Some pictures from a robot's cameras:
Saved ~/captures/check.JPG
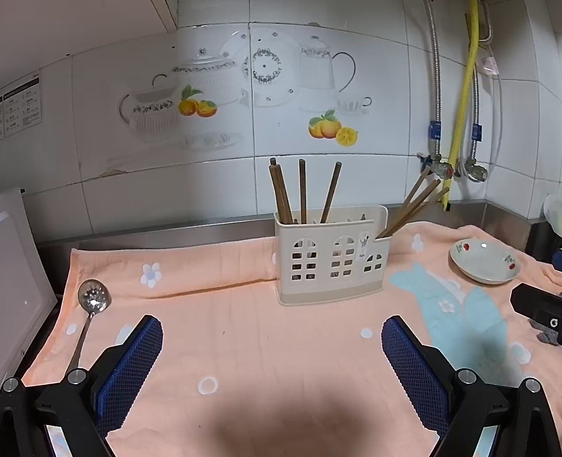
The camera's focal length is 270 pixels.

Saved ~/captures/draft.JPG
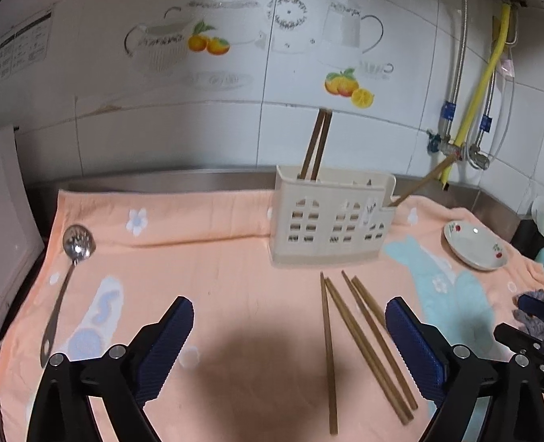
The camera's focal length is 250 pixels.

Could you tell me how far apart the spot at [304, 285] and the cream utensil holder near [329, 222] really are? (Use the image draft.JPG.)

9.6 cm.

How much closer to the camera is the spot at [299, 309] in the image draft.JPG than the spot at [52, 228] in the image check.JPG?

10.8 cm.

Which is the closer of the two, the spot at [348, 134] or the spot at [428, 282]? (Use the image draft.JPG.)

The spot at [428, 282].

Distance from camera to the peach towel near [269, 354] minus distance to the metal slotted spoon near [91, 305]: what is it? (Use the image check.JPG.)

-5.4 cm.

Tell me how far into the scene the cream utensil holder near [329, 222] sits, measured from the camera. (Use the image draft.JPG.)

33.7 cm.

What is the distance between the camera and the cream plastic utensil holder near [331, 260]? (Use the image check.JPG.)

41.4 cm.

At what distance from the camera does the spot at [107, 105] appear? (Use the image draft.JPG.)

30.5 cm.

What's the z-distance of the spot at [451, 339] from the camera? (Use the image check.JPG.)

33.2 cm.

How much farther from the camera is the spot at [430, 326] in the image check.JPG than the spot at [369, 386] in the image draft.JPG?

15.7 cm.

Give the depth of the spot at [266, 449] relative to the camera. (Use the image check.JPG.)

20.6 cm.

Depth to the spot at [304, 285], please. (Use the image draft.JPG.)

34.2 cm.

